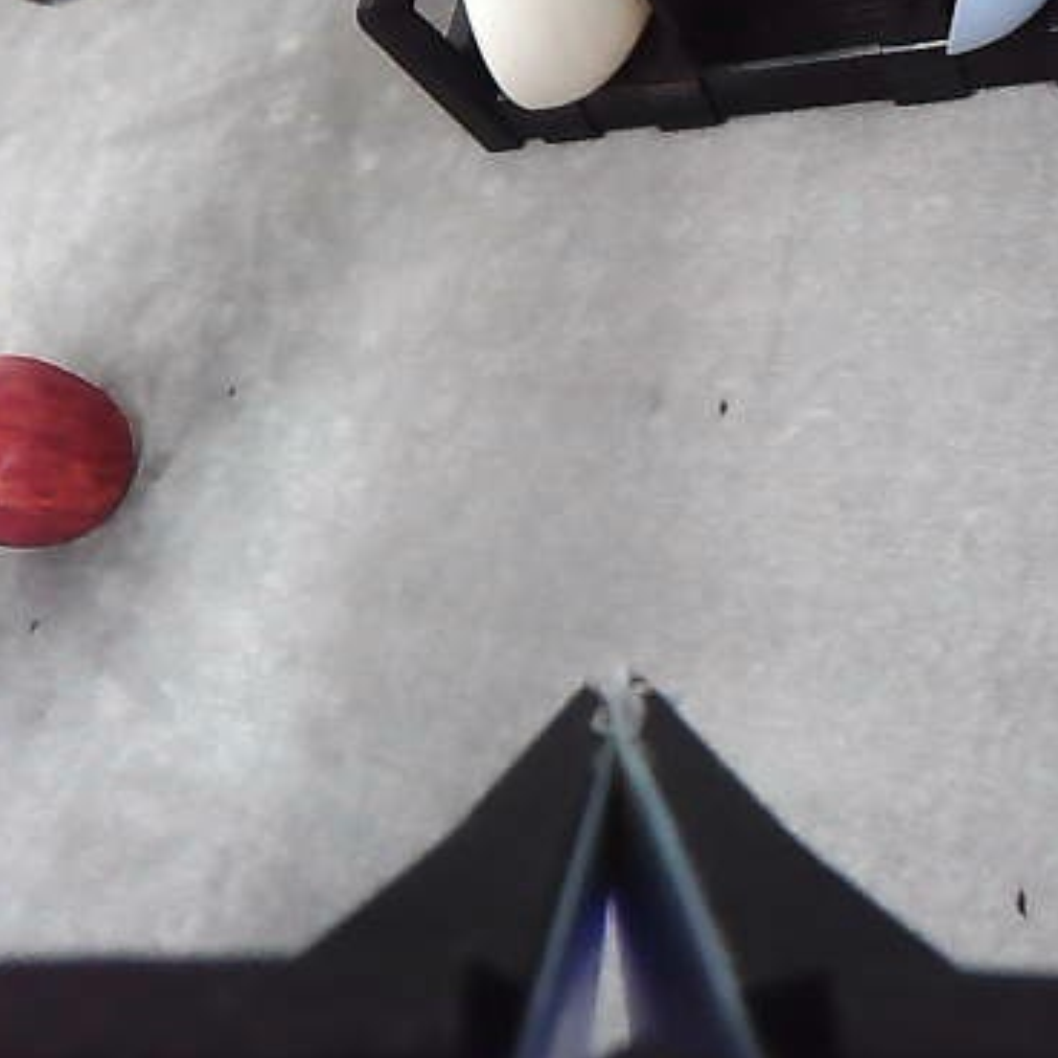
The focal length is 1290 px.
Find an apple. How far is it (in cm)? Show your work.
Position in the image: (24, 452)
Opposite edges: (24, 357), (24, 544)
Apparent span = 544 - 357 = 187 px
Actual span: about 7.0 cm
Depth = focal length * actual span / apparent span = 1290 * 7.0 / 187 = 48.3 cm
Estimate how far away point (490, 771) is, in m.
0.40
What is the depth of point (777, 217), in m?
0.42
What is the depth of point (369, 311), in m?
0.49
